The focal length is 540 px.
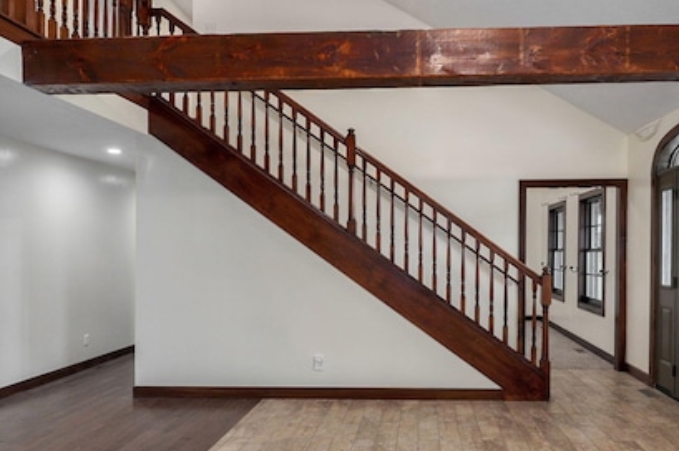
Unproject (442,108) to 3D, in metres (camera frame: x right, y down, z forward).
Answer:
(1.14, -1.27, 5.85)

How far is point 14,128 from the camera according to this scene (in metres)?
4.78

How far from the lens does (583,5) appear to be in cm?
394

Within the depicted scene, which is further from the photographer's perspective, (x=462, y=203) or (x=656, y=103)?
(x=462, y=203)

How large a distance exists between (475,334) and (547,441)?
118cm

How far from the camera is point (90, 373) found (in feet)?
19.7

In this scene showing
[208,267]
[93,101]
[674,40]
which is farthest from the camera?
[208,267]

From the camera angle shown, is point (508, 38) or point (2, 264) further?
point (2, 264)

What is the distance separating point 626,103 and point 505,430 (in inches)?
127

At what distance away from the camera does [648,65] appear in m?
2.84

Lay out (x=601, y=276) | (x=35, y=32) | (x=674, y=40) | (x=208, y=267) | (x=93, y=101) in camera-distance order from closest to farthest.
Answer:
(x=674, y=40), (x=35, y=32), (x=93, y=101), (x=208, y=267), (x=601, y=276)

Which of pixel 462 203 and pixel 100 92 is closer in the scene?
pixel 100 92

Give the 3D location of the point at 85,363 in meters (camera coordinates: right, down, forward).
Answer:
(-2.73, 1.52, 6.16)

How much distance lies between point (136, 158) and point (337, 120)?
6.92 feet

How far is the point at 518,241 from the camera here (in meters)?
5.60

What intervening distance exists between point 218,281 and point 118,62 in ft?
7.31

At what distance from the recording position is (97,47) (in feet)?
11.1

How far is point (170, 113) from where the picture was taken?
4.97m

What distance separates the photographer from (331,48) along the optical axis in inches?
124

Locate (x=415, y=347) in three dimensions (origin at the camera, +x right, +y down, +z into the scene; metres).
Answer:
(0.69, 1.09, 4.73)

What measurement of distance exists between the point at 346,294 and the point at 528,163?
8.24ft

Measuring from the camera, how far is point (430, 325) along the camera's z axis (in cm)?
465

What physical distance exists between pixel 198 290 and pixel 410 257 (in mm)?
2013
